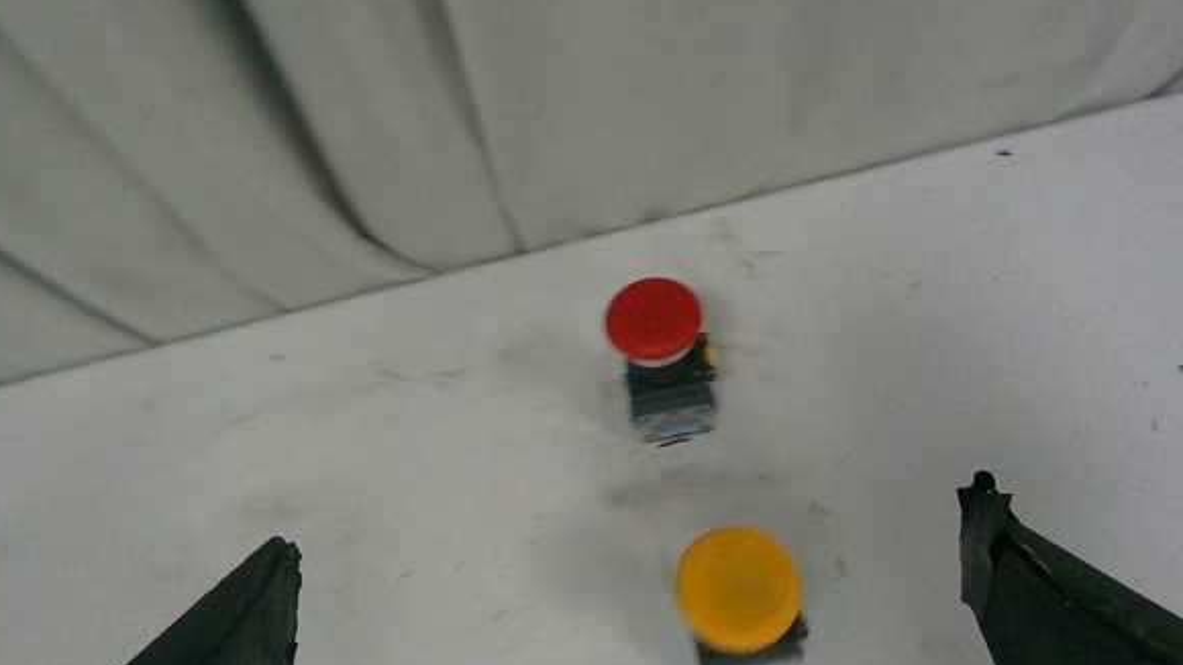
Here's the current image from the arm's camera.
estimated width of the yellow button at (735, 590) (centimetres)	3.7
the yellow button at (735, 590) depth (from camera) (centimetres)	24.6
